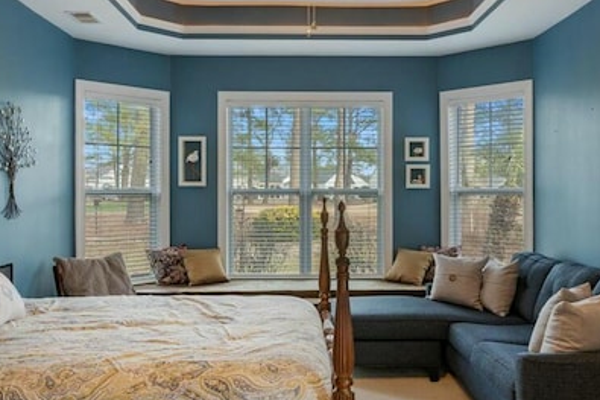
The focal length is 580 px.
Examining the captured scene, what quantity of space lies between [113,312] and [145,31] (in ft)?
8.99

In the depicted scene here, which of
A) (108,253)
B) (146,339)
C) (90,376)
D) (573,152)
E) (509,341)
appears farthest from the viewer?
(108,253)

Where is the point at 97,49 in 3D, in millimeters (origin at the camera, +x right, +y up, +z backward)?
(-1794, 1338, -5185)

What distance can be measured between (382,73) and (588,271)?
2.80 m

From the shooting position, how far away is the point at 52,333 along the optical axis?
8.06ft

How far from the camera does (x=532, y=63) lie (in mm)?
5010

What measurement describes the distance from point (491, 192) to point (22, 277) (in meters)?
3.99

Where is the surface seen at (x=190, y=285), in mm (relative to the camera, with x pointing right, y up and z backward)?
(-994, -775, -5282)

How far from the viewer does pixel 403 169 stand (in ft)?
18.4

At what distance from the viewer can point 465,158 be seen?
5455mm

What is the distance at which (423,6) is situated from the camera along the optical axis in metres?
5.01

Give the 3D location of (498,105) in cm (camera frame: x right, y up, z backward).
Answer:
(182, 86, -523)

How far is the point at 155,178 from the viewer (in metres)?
5.56

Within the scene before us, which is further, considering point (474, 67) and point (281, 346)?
point (474, 67)

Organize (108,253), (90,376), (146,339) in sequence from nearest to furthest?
(90,376) < (146,339) < (108,253)

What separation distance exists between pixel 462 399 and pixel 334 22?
3.21 m

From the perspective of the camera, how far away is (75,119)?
16.5ft

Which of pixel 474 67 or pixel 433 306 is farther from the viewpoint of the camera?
pixel 474 67

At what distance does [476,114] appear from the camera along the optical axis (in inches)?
212

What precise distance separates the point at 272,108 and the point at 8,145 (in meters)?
2.45

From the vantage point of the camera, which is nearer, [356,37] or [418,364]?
[418,364]

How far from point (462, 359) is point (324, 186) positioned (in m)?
2.39

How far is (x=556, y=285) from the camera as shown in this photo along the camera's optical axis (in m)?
3.83
